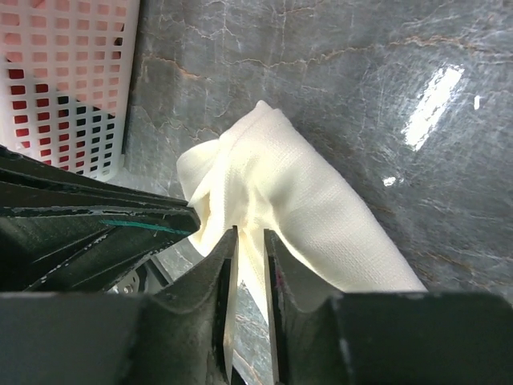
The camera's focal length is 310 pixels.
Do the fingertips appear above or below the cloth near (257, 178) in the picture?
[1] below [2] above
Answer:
1
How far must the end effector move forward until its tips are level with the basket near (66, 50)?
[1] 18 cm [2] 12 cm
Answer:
2
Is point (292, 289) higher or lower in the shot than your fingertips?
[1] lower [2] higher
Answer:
1
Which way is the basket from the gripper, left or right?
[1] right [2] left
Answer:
2
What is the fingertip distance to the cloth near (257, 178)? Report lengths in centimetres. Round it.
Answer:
3 cm
